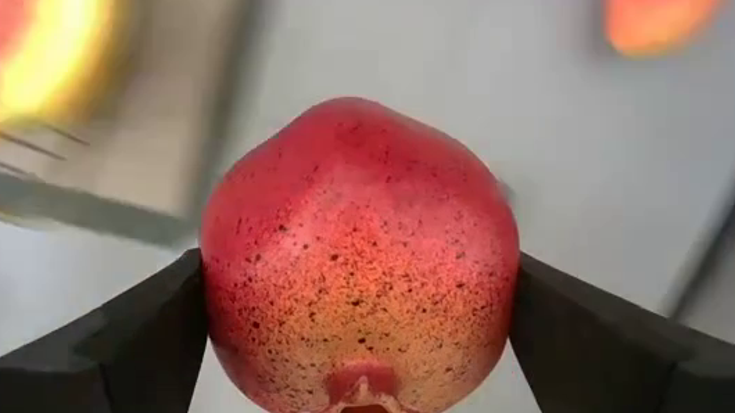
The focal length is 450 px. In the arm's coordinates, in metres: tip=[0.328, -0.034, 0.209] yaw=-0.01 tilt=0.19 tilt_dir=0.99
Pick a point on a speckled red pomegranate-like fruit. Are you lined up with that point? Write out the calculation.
Speckled red pomegranate-like fruit: at (357, 265)
Going straight down, the gripper lands at: (357, 271)
Offset right in the picture ~ -0.005 m
Offset up in the picture ~ 0.013 m
Picture right, in the arm's axes = (cos(yaw), sin(yaw)) = (cos(-0.01), sin(-0.01)) = (1.000, -0.010)
Picture up, in the arm's axes = (-sin(yaw), cos(yaw)) = (0.010, 1.000)
Move = offset right * picture right + offset up * picture up = -0.005 * (1.000, -0.010) + 0.013 * (0.010, 1.000) = (-0.005, 0.013) m
Target = tip + move = (0.328, -0.034) + (-0.005, 0.013) = (0.323, -0.021) m
Length of the move = sqrt((-0.005)**2 + 0.013**2) = 0.014 m
Lined up (within 0.02 m)? 0.014 < 0.02, so yes
